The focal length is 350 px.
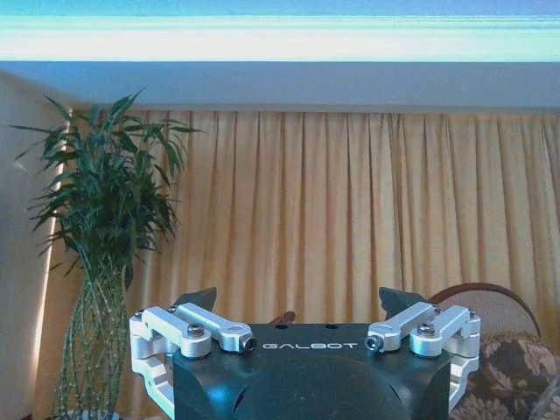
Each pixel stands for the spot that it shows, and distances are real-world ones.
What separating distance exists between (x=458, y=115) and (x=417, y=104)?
20.66 inches

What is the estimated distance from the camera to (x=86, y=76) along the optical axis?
2.125 m

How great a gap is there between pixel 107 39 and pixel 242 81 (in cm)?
80.0

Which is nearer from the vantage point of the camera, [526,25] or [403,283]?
[526,25]

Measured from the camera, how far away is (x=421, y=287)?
2.464 meters

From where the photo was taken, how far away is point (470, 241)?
8.257 feet

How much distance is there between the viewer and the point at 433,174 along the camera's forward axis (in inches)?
103.66

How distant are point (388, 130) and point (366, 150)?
0.237 meters

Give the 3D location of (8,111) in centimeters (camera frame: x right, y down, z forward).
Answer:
(-173.5, -65.2, 216.6)

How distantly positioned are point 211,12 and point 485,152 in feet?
7.180

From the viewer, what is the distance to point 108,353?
1.824 meters

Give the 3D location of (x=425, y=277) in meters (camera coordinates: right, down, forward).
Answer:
(1.058, 0.468, 2.524)

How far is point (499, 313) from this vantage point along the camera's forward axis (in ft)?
6.048

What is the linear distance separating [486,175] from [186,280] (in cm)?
238.8

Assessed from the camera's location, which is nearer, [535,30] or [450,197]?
[535,30]

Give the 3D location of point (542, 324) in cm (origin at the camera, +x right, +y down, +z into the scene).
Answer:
(182.5, 77.2, 239.5)

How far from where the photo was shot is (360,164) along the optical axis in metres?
2.610

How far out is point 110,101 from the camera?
247.9 centimetres

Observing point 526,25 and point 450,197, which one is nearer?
point 526,25

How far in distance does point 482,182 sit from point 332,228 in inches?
47.53

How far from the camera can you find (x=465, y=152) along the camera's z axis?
2.641 m
